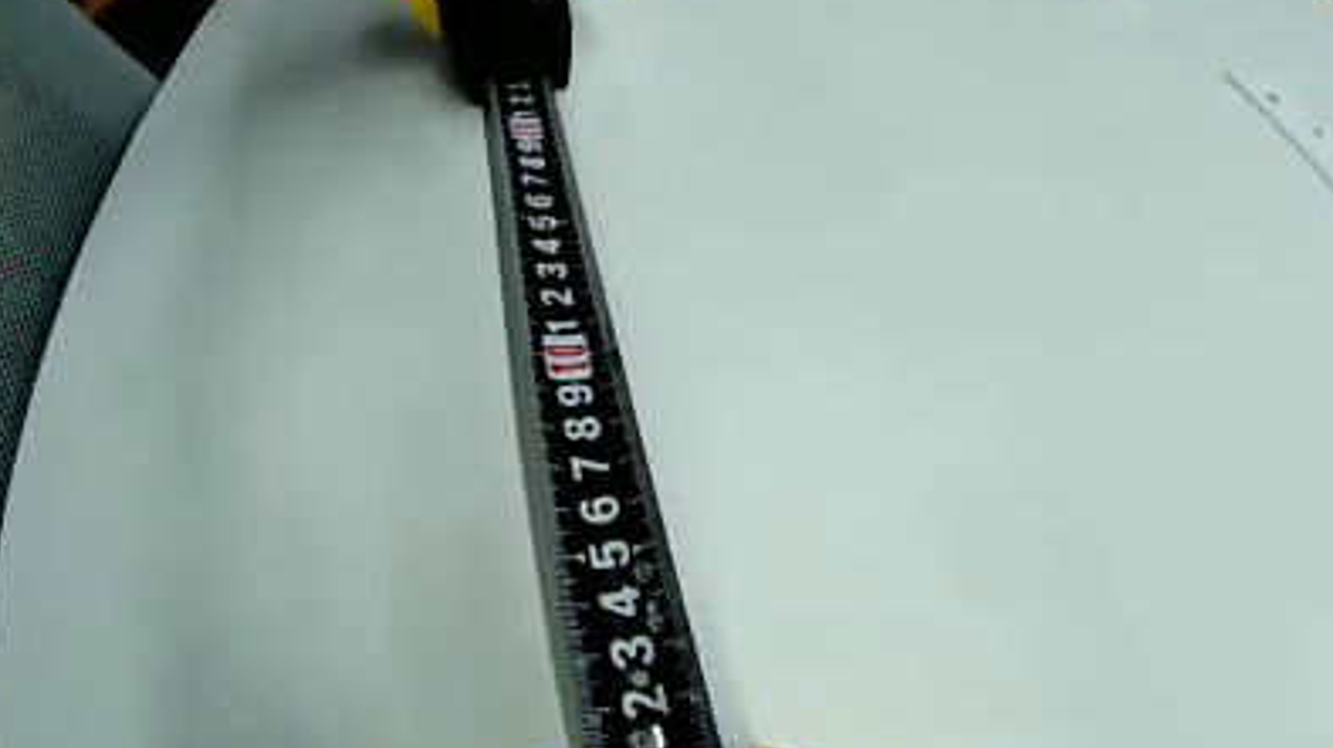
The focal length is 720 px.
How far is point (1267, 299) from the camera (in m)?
0.187
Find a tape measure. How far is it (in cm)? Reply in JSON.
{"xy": [630, 658], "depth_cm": 12.7}
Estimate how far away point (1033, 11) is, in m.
0.279
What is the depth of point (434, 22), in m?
0.239
